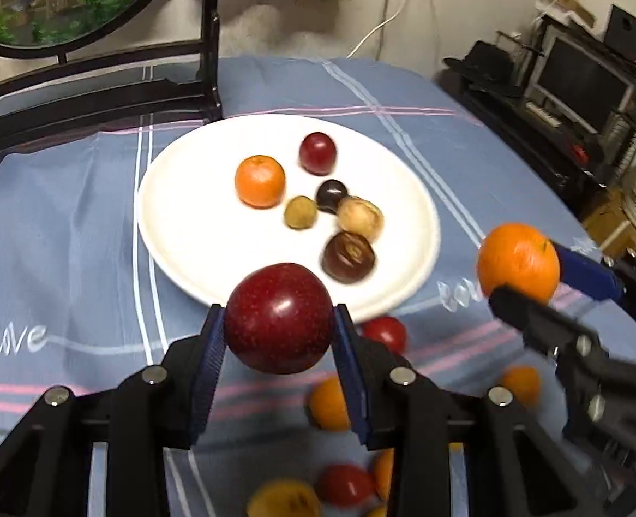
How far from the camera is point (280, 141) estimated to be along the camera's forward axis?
342 mm

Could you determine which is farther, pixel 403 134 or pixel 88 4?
pixel 403 134

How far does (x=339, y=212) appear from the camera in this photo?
270mm

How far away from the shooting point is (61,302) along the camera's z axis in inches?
7.62

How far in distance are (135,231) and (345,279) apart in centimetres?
17.5

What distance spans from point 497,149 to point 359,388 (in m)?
0.505

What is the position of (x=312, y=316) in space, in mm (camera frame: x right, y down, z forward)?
(-2, 19, 107)

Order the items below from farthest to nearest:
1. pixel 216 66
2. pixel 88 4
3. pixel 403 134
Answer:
1. pixel 403 134
2. pixel 216 66
3. pixel 88 4

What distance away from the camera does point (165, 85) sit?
1.042 feet

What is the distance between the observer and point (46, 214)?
23.3 centimetres

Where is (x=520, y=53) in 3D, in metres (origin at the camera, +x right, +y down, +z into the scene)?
(0.882, -0.807, 1.016)

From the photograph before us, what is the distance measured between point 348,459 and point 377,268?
14.8 centimetres

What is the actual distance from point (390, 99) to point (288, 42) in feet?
2.152

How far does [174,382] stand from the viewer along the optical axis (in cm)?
7.6

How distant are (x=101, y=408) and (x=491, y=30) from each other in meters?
1.655

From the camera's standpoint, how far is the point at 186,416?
6.8 cm

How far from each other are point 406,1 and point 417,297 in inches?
44.73

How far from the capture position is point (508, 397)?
0.233ft

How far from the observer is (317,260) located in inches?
10.47

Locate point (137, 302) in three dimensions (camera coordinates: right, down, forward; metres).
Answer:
(-0.125, 0.033, 0.210)

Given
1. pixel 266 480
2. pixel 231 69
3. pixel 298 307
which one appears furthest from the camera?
pixel 231 69

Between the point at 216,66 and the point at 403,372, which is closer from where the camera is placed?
the point at 403,372

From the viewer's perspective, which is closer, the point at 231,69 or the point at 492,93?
the point at 231,69
